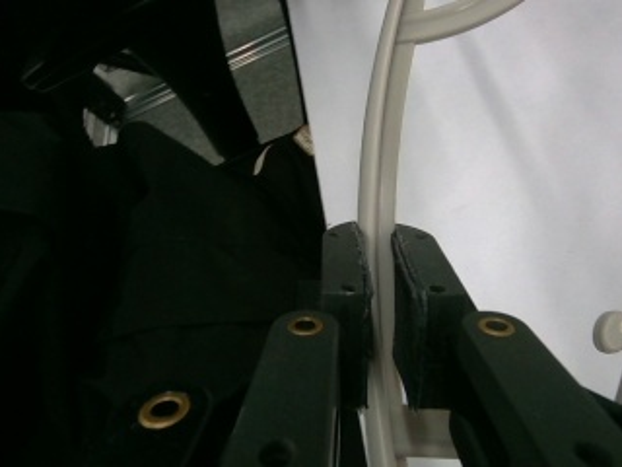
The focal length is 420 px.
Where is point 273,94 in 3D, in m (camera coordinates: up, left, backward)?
(0.450, 0.120, -1.376)

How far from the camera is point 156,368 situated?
237 millimetres

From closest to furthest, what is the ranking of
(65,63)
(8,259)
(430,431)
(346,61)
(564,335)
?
(430,431) → (564,335) → (8,259) → (346,61) → (65,63)

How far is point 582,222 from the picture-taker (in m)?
0.183

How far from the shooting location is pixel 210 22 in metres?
0.417

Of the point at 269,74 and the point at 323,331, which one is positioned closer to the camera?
the point at 323,331

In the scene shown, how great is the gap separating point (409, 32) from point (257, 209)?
216mm

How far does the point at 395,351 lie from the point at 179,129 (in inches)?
59.09

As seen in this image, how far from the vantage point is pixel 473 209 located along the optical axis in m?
0.206

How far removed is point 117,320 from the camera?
0.837ft

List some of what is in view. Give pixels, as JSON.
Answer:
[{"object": "thin grey bar", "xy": [383, 146]}]

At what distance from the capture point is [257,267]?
27.5 cm

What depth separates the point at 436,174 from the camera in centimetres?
22.2

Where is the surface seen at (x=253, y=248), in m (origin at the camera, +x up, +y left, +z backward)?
(-0.010, 0.037, -0.284)

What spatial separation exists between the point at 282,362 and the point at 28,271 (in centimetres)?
21.9

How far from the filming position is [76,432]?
0.787 feet

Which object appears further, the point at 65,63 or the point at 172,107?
the point at 172,107

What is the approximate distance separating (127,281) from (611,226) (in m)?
0.264
